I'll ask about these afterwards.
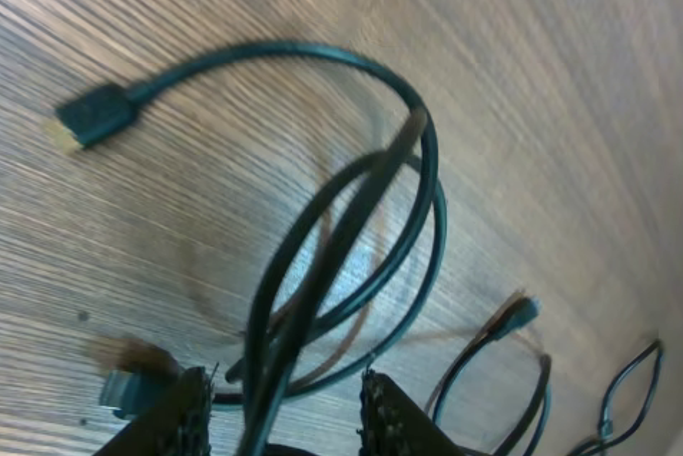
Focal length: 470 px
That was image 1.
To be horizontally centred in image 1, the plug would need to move right.
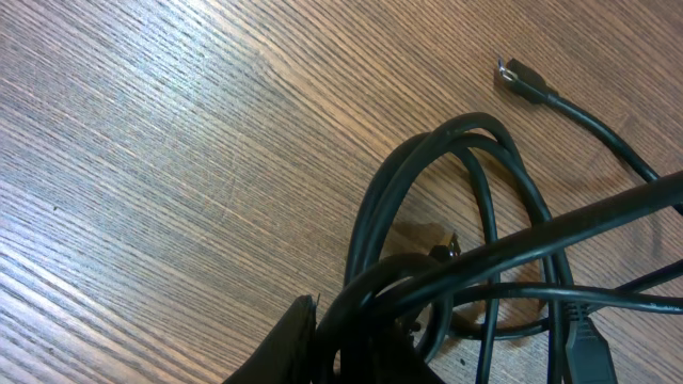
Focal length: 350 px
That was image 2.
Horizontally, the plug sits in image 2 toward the right.
